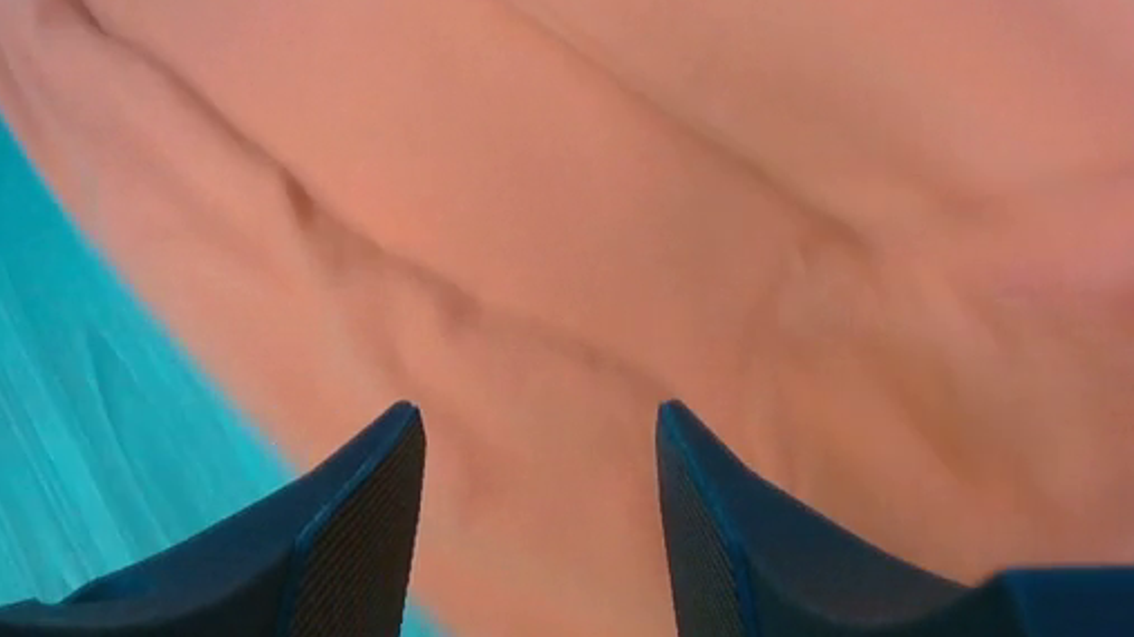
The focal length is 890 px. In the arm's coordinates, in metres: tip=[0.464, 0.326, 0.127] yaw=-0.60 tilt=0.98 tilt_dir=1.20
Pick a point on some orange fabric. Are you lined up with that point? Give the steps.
Orange fabric: pixel (535, 101)
Where the gripper would land if lowered vertically: (665, 400)
Gap right in the picture ≈ -0.036 m
Gap up in the picture ≈ 0.086 m
Picture right, in the arm's axes = (cos(yaw), sin(yaw)) = (cos(-0.60), sin(-0.60)) = (0.825, -0.565)
Picture up, in the arm's axes = (-sin(yaw), cos(yaw)) = (0.565, 0.825)
Move = gap right * picture right + gap up * picture up = -0.036 * (0.825, -0.565) + 0.086 * (0.565, 0.825) = (0.019, 0.091) m
New position = tip + move = (0.464, 0.326) + (0.019, 0.091) = (0.483, 0.417) m
Distance to move = sqrt(0.019^2 + 0.091^2) = 0.093 m
Lined up (within 0.02 m)? 0.093 >= 0.02, so no
